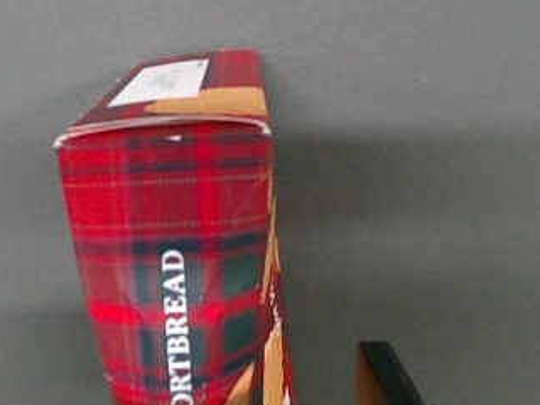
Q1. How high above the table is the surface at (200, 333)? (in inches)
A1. 4

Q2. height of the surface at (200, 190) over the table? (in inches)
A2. 4

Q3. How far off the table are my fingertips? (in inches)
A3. 3

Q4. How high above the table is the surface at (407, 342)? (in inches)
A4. 0

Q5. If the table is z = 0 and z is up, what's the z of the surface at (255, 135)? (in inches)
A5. 4

